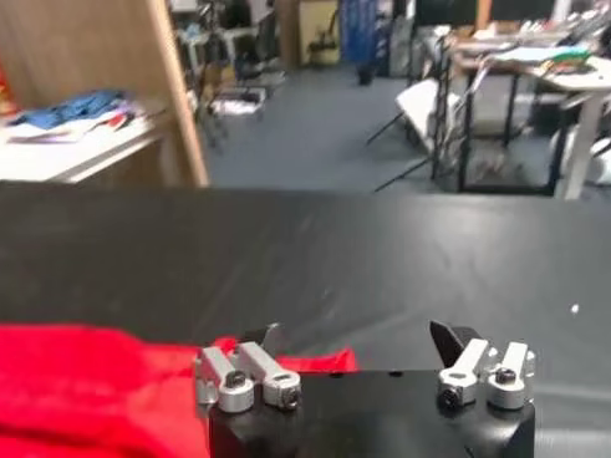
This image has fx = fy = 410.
What's the range from the camera to the spot at pixel (406, 164)? Around 290.7 cm
What's the range from the camera to the spot at pixel (112, 397)? Around 32.3 cm
What's the range from the camera to the spot at pixel (568, 362)? Around 31.9 cm
What's the range from the camera to the spot at pixel (444, 298)? Around 40.4 cm
What's the range from the camera to the spot at pixel (371, 154)? Around 313.4 cm
